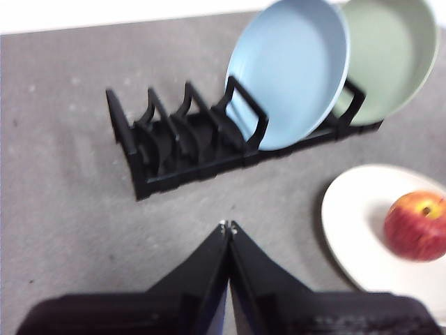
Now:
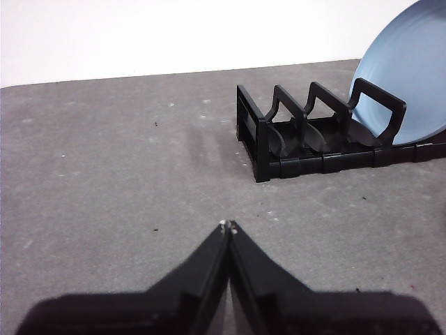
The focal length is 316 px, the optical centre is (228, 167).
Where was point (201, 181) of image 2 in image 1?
[77, 208]
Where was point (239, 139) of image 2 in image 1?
[116, 142]
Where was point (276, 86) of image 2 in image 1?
[150, 89]
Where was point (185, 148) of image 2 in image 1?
[54, 159]
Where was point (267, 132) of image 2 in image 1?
[140, 160]
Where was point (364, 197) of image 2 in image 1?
[233, 207]
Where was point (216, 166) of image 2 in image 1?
[92, 184]
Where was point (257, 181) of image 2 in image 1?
[137, 199]
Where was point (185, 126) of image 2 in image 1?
[52, 125]
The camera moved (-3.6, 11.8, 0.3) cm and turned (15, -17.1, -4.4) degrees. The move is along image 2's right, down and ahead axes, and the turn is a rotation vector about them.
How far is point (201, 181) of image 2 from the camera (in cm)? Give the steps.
Same point in image 1: (77, 208)
Lens distortion: small
With the camera's turn undone = (77, 208) rotated by (-15, 17.1, 4.4) degrees = (170, 281)
Parallax in y = 281 − 181 = 100 px
Pixels from centre = 281 − 167 = 114 px
Depth = (focal length × move down − pixels from centre × move ahead) ÷ parallax = (316 × 11.8 − 114 × 0.3) ÷ 100 = (3728.8 − 34.2) ÷ 100 = 3694.6 ÷ 100 = 36.9 cm
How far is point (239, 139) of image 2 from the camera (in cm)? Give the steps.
Same point in image 1: (116, 142)
Lens distortion: small
With the camera's turn undone = (116, 142) rotated by (-15, 17.1, 4.4) degrees = (213, 220)
Parallax in y = 220 − 139 = 81 px
Pixels from centre = 220 − 167 = 53 px
Depth = (focal length × move down − pixels from centre × move ahead) ÷ parallax = (316 × 11.8 − 53 × 0.3) ÷ 81 = (3728.8 − 15.9) ÷ 81 = 3712.9 ÷ 81 = 45.8 cm
